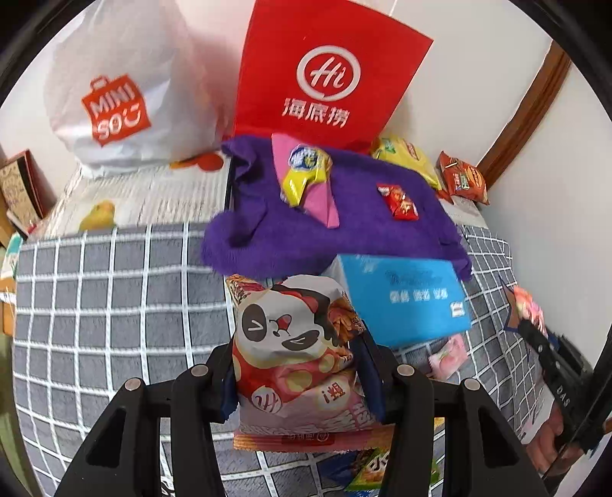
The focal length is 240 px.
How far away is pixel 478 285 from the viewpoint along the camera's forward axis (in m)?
0.319

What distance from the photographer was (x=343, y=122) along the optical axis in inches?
11.77

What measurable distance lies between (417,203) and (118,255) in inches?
17.36

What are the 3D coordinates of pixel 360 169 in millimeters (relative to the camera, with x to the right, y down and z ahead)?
(98, -159, 359)

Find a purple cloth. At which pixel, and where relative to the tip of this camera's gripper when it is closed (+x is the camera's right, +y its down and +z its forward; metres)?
(344, 226), offset (0.055, -0.085, 0.163)

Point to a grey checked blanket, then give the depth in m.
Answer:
[115,306], 0.171 m

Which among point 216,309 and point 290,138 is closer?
point 216,309

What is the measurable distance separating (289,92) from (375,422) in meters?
0.346

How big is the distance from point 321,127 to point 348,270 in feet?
0.779

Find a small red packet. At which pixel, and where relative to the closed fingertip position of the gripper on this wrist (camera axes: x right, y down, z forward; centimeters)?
(398, 201), offset (14.9, -13.4, 20.0)

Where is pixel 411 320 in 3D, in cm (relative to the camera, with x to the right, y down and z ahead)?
(9.5, 4.7, 18.4)

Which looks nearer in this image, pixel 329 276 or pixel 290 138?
pixel 329 276

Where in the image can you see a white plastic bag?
(126, 96)

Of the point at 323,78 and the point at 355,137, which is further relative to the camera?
the point at 355,137

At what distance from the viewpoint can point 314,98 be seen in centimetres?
26.3

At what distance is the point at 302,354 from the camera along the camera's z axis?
3.16 inches

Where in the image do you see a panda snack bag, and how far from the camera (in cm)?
[291,344], 8.2 cm

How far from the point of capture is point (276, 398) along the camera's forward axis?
7.2 cm

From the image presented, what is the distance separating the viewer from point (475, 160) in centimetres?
51.3

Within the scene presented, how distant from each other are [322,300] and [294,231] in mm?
182

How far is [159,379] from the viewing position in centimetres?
15.6

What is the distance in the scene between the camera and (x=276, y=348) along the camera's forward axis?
80mm
